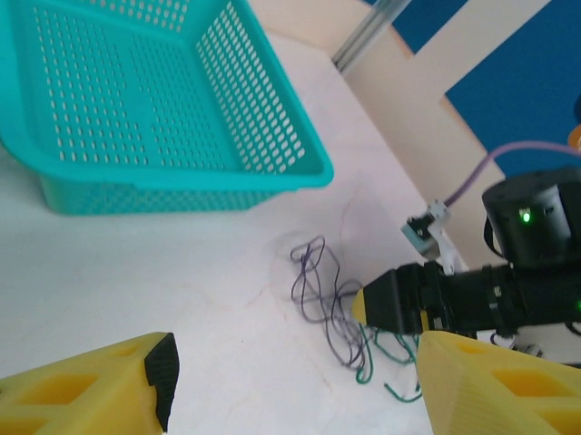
| camera-nearest of pixel (124,93) and pixel (462,176) | Pixel (124,93) |
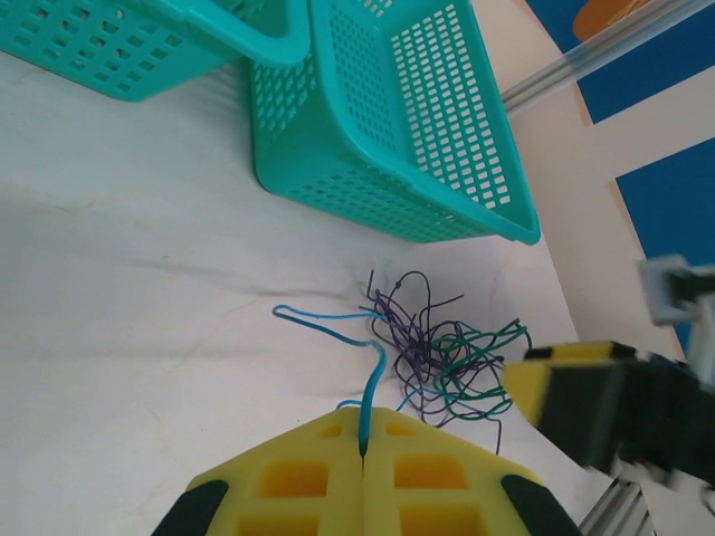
| camera-nearest of pixel (267,102) and pixel (382,92) | Pixel (267,102) |
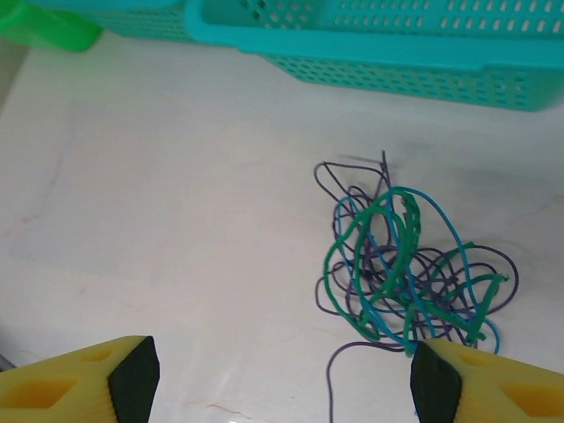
| camera-nearest of pixel (485,148) and pixel (519,330) | Pixel (519,330) |
